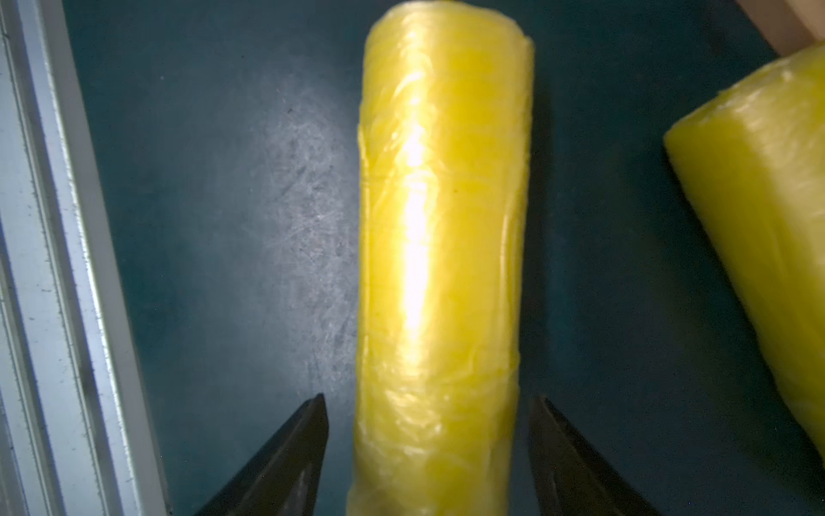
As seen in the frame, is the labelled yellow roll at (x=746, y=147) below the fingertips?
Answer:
no
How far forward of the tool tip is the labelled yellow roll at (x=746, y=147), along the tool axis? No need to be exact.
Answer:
28 millimetres
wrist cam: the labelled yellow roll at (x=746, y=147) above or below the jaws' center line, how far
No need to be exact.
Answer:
up by 76 millimetres
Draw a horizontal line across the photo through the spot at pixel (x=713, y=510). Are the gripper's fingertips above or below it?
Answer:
above
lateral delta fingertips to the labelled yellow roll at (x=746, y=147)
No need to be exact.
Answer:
right by 97 millimetres
